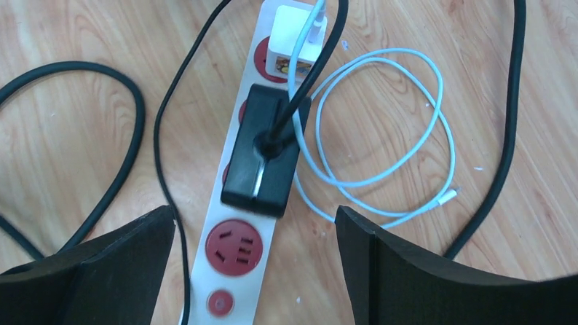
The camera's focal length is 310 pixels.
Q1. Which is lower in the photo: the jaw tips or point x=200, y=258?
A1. Point x=200, y=258 is lower in the photo.

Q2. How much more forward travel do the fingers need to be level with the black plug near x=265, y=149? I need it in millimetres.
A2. Roughly 19 millimetres.

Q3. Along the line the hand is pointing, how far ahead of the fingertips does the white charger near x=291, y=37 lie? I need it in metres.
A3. About 0.102 metres, forward only.

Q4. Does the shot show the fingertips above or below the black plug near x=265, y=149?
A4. In the shot, the fingertips are below the black plug near x=265, y=149.

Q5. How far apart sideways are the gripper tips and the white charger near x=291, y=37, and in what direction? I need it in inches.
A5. Approximately 0.8 inches to the right.

